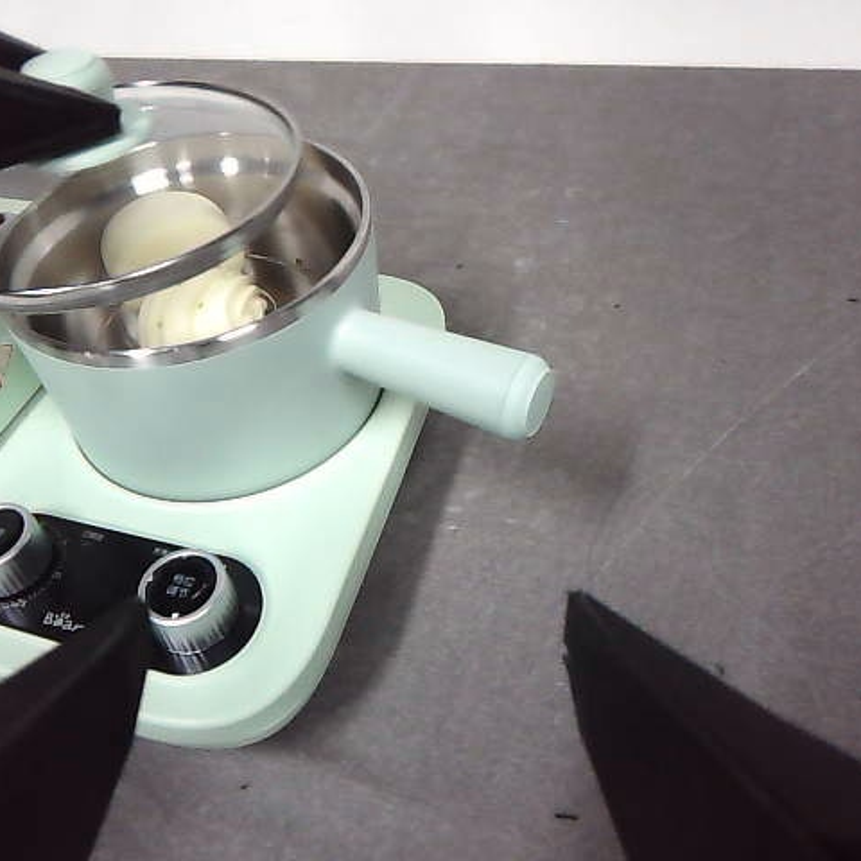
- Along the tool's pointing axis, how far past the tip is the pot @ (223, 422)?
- about 18.6 centimeters
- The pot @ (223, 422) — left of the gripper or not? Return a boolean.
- true
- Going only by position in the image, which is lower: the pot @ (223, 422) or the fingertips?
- the fingertips
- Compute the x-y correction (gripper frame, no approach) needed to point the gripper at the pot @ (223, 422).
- 5.1 centimeters left, 3.8 centimeters down
